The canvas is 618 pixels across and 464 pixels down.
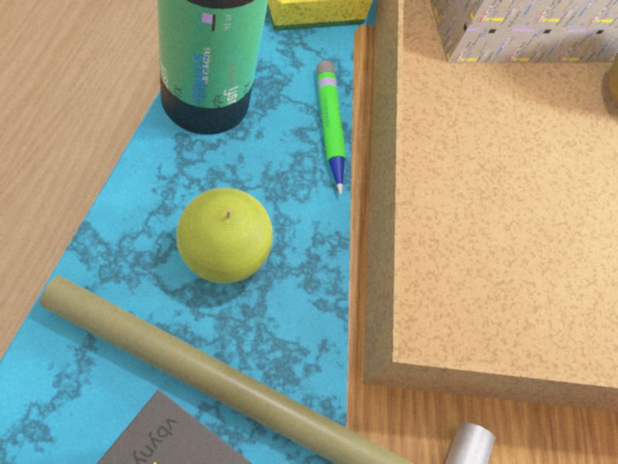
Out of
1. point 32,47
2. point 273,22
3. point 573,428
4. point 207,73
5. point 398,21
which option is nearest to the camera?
point 207,73

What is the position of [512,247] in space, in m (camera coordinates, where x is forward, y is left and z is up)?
(0.557, -0.173, -0.013)

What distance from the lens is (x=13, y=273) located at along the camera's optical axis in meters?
1.283

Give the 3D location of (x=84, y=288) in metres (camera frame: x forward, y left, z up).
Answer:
(0.460, 0.157, -0.040)

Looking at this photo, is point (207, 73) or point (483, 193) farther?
point (483, 193)

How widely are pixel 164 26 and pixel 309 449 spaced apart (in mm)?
313

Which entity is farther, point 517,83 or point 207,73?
point 517,83

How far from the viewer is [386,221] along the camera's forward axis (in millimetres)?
486

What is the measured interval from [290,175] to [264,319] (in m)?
0.128

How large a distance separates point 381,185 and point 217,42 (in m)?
0.168

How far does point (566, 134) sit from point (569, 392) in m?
0.262

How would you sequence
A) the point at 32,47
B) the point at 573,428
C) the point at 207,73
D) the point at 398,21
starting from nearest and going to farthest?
the point at 207,73 < the point at 573,428 < the point at 398,21 < the point at 32,47

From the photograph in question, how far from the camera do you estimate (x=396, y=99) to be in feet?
1.667

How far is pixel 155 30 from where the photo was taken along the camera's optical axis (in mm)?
1577

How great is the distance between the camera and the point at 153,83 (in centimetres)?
151.6

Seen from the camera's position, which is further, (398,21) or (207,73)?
(398,21)

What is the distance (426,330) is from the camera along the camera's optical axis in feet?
1.679

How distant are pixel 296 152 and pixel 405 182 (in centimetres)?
9.8

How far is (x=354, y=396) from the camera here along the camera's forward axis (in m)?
0.484

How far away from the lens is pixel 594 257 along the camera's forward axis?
22.37 inches

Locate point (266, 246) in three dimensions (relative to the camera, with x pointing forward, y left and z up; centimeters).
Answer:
(46.8, 3.1, -1.0)

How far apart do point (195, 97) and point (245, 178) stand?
0.078 metres

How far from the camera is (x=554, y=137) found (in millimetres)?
614
